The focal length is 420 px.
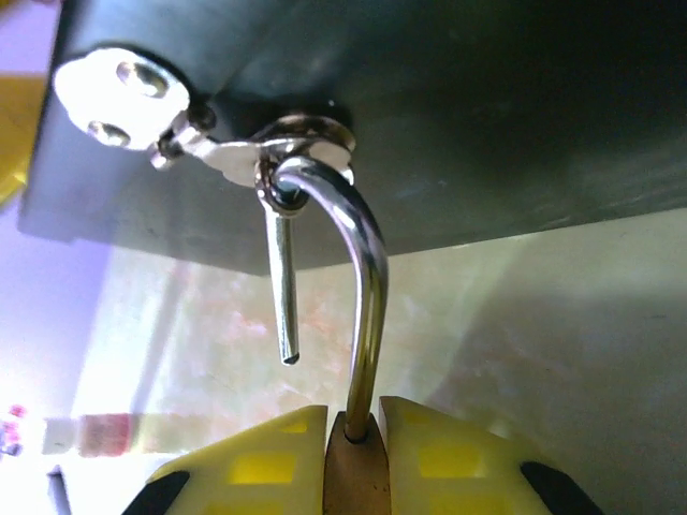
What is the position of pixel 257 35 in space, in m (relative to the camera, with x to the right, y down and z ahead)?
(-0.010, -0.026, 0.048)

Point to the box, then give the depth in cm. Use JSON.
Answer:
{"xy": [483, 97], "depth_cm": 5.3}

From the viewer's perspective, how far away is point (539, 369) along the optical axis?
82 millimetres

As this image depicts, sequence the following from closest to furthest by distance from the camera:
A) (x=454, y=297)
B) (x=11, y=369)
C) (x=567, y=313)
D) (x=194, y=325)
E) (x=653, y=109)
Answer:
(x=653, y=109) → (x=567, y=313) → (x=454, y=297) → (x=194, y=325) → (x=11, y=369)

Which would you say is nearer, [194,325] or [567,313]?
[567,313]

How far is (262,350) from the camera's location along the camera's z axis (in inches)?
6.59

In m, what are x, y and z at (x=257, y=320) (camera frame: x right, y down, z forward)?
(-0.038, 0.026, 0.176)

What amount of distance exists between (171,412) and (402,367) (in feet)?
0.57

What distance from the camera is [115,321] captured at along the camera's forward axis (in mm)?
391

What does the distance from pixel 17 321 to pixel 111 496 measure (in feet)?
1.04

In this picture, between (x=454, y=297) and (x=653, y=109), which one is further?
(x=454, y=297)

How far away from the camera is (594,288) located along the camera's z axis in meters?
0.08

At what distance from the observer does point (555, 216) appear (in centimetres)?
8.0

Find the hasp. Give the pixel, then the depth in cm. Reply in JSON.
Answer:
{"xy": [220, 150], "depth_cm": 6.7}

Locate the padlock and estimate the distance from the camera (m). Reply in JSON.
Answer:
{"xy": [373, 302], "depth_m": 0.068}

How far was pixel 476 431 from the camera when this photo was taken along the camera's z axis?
0.243 feet

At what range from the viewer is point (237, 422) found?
0.17m

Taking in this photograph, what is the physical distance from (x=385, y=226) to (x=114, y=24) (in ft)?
0.22

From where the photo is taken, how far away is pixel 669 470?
2.51 inches

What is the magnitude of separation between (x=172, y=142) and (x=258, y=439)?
0.170ft
